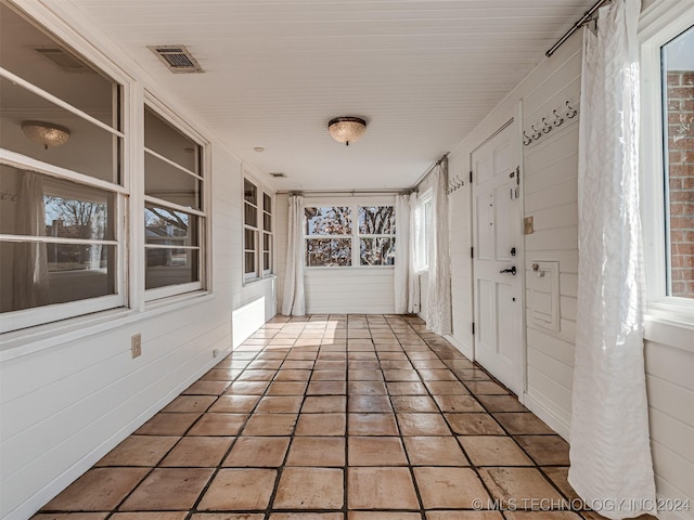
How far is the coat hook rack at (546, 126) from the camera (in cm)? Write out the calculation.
Edge pixels: (522, 142), (576, 105)
Actual size ≈ 39.9 cm
Size in pixels = sqrt((576 - 522)^2 + (142 - 105)^2) = 65 px
Focal length ≈ 340 px
Depth = focal length * actual size / size in pixels = 340 * 39.9 / 65 = 208.7 cm
